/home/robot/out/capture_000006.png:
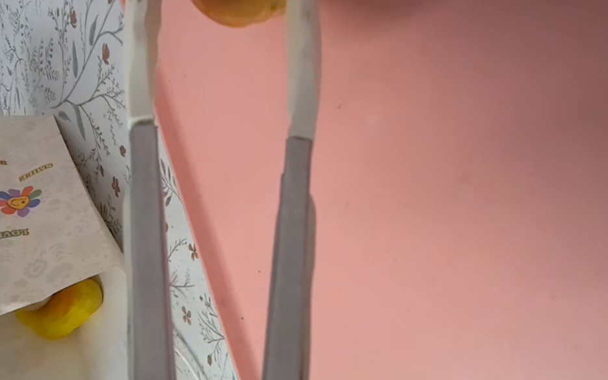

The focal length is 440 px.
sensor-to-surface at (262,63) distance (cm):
21.6
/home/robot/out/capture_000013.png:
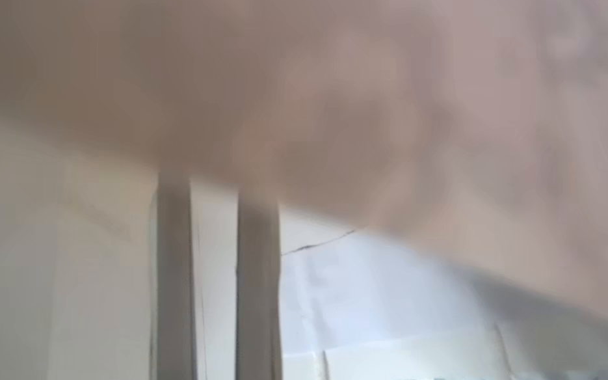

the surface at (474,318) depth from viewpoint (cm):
15.1
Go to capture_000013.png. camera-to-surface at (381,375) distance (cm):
16.9
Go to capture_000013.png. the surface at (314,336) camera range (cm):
18.9
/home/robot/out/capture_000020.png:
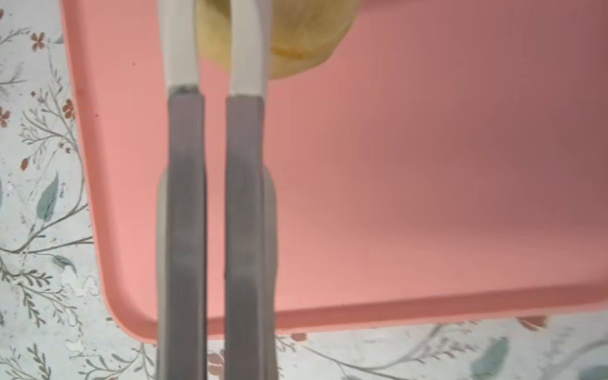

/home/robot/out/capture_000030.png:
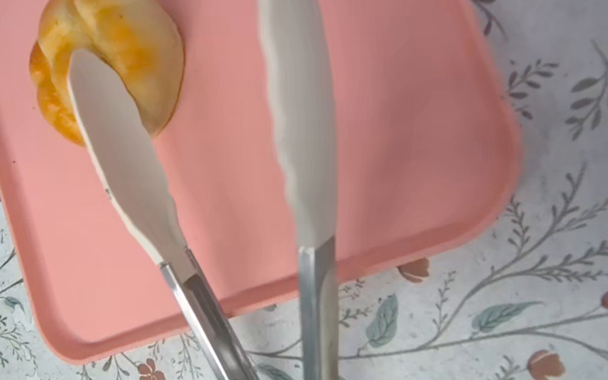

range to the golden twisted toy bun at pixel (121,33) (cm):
18.8
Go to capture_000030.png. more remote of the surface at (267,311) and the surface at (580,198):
surface at (267,311)
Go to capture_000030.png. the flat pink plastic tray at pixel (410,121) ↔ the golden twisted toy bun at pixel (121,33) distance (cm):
12.9
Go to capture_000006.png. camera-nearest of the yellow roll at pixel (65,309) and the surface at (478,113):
surface at (478,113)
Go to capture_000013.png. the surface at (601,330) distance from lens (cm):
13.2
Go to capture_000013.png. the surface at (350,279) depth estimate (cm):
17.9
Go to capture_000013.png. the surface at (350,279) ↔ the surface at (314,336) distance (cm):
3.1
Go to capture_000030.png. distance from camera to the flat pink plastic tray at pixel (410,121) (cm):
19.3
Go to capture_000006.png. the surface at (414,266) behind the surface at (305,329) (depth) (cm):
9.4
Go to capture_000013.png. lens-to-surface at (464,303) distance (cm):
15.3
